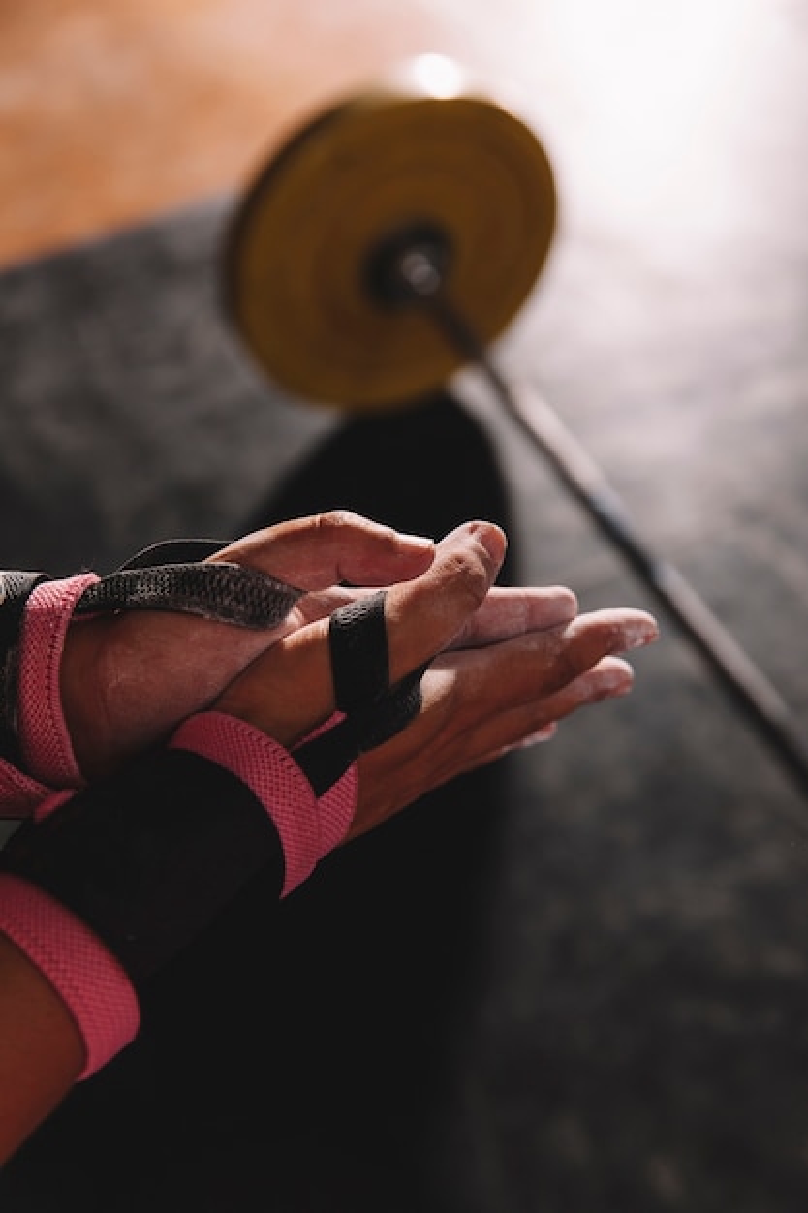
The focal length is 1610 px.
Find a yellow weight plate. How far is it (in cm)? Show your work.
Position in the image: (372, 204)
Endpoints: (264, 367), (508, 111)
Apparent span = sqrt((508 - 264)**2 + (367 - 111)**2) = 354 px
Actual span ~ 44.0 cm
Depth = focal length * actual span / apparent span = 1610 * 44.0 / 354 = 200.1 cm
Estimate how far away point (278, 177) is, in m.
1.847
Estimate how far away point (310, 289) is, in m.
2.027
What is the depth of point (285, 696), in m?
1.041
